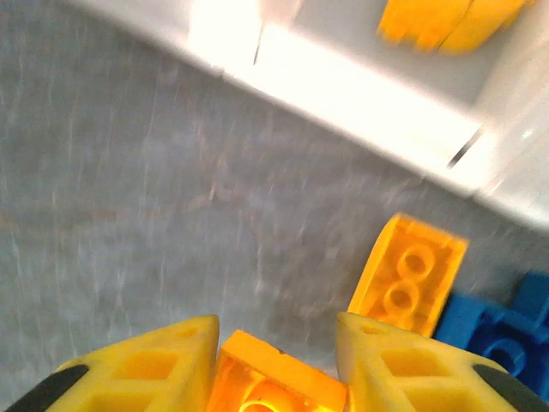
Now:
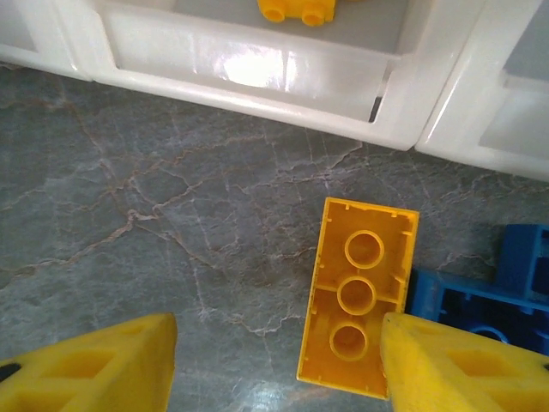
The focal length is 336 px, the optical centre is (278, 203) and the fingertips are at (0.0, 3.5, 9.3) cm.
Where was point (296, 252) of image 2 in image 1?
[349, 252]
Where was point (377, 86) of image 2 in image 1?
[466, 139]
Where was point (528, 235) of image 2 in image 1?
[545, 283]
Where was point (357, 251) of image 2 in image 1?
[409, 263]
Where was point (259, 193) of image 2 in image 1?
[329, 197]
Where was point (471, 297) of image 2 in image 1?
[497, 322]
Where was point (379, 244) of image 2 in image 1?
[428, 262]
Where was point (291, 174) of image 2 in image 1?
[359, 189]
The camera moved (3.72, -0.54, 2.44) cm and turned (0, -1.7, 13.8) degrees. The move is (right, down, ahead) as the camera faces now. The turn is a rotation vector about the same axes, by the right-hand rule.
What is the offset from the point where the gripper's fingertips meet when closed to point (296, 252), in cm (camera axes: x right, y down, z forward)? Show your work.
In image 1: (349, 252)
Lens distortion: small
Corrected for the turn = (349, 252) rotated by (0, 1.7, -13.8) degrees = (369, 233)
Disparity in x = 369 - 296 = 73 px
Pixels from centre = 369 - 278 = 91 px
Depth = (focal length * move right - pixels from centre * move ahead) / disparity = (336 * 3.72 - 91 * 2.44) / 73 = (1249.92 - 222.04) / 73 = 1027.88 / 73 = 14.1 cm
Right of the camera = (x - centre x) * depth / focal length = (296 - 278) * 14.1 / 336 = 0.8 cm
Down from the camera = (y - centre y) * depth / focal length = (252 - 203) * 14.1 / 336 = 2.1 cm
From the fingertips = (right, down, depth) - fingertips = (0.8, 2.1, 14.1) - (0.0, 3.5, 9.3) = (0.8, -1.4, 4.8) cm
If I closed now, would that point be between the fingertips? no
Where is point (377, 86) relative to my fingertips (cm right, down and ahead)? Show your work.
In image 1: (466, 139)
Lens distortion: small
Corrected for the turn = (466, 139) rotated by (0, 1.7, -13.8) degrees = (458, 93)
Disparity in x = 458 - 377 = 81 px
Pixels from centre = 458 - 278 = 180 px
Depth = (focal length * move right - pixels from centre * move ahead) / disparity = (336 * 3.72 - 180 * 2.44) / 81 = (1249.92 - 439.2) / 81 = 810.72 / 81 = 10.0 cm
Right of the camera = (x - centre x) * depth / focal length = (377 - 278) * 10.0 / 336 = 2.9 cm
Down from the camera = (y - centre y) * depth / focal length = (86 - 203) * 10.0 / 336 = -3.5 cm
From the fingertips = (right, down, depth) - fingertips = (2.9, -3.5, 10.0) - (0.0, 3.5, 9.3) = (2.9, -7.0, 0.7) cm
If I closed now, would that point be between the fingertips? no
